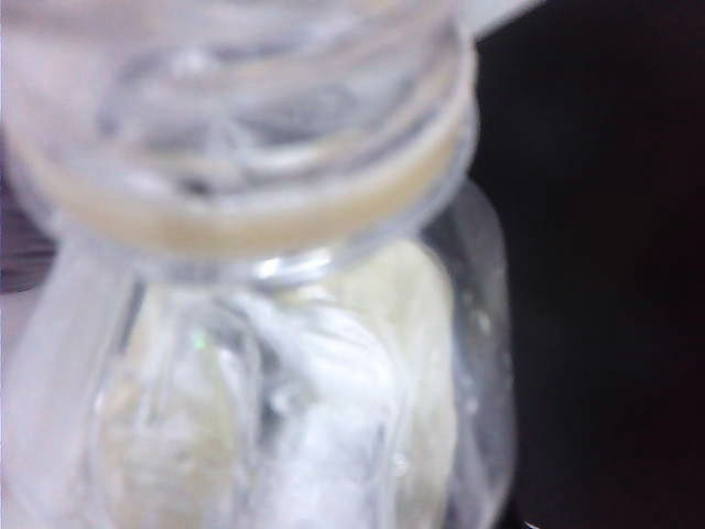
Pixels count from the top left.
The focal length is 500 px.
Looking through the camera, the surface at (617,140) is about 9.2 in away.
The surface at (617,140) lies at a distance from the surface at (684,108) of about 1.1 in.
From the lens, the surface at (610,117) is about 9.2 in away.
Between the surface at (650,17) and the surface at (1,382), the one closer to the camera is the surface at (1,382).
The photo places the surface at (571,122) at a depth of 9.5 in.
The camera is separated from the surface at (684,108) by 8.6 in.
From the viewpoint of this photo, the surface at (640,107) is 8.9 in away.
